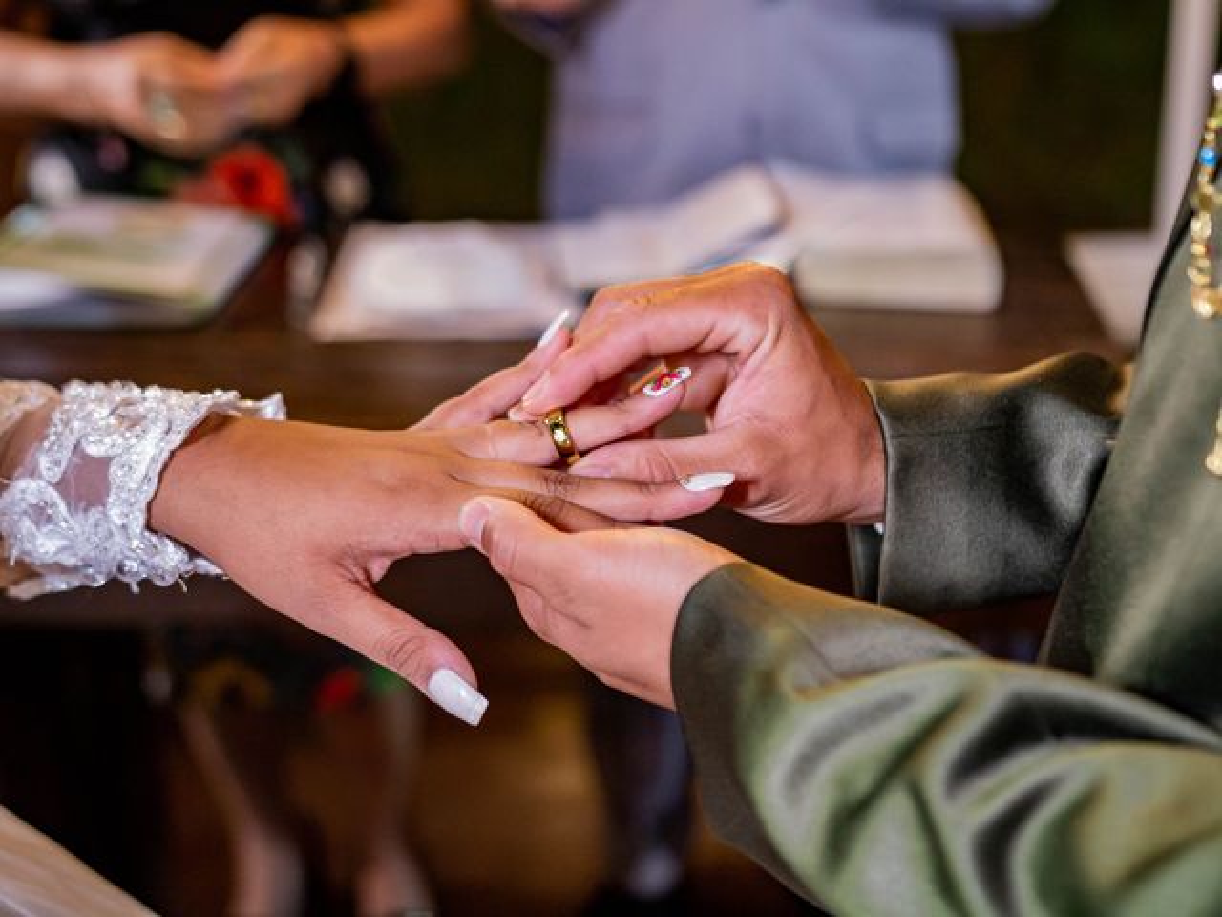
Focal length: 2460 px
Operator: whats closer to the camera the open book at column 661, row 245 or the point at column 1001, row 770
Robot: point at column 1001, row 770
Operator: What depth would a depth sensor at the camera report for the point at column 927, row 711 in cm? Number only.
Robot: 91.2
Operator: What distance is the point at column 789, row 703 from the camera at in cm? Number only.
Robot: 91.8
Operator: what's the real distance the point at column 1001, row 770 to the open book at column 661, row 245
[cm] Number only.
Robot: 67.8
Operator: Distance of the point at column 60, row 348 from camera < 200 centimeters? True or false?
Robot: true
